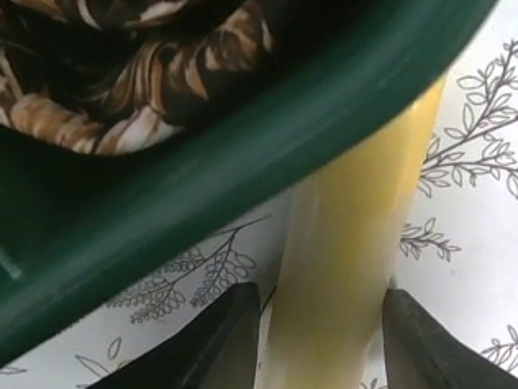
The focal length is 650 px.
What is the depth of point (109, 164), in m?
0.066
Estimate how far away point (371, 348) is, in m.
0.156
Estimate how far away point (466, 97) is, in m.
0.132
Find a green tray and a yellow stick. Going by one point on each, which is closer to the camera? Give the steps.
Green tray: at (4, 271), depth ≈ 6.2 cm
Yellow stick: at (349, 209), depth ≈ 12.9 cm
Depths: 6.2 < 12.9
Closer: green tray
